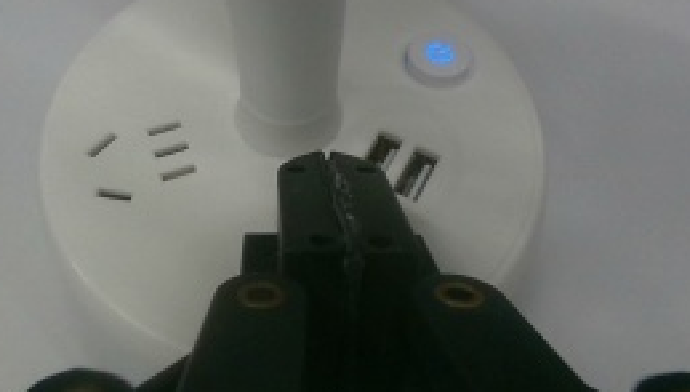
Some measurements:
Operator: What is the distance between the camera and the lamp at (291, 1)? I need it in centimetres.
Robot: roughly 7.6 centimetres
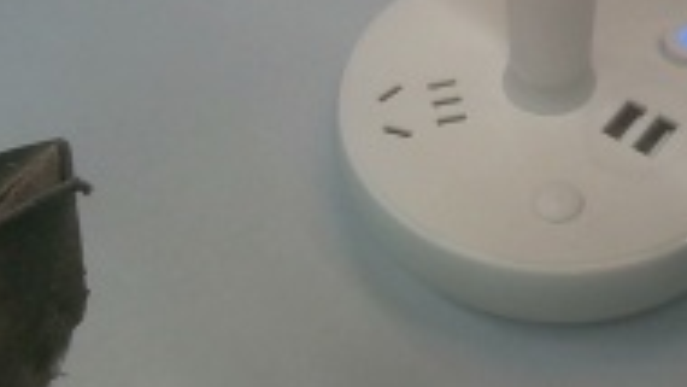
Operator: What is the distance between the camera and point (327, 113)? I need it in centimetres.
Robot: roughly 25.1 centimetres
